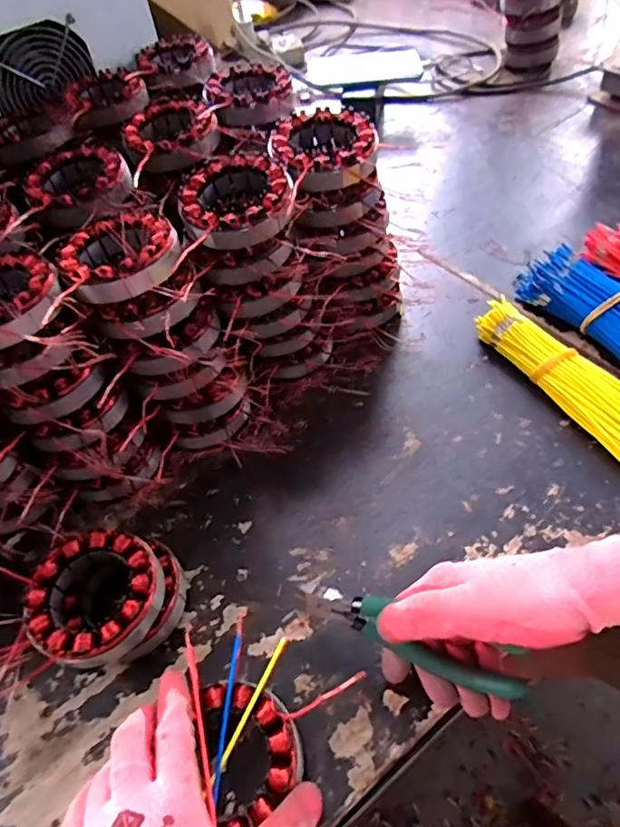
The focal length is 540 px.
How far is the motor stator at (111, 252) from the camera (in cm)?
40.1
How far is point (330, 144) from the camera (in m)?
0.432
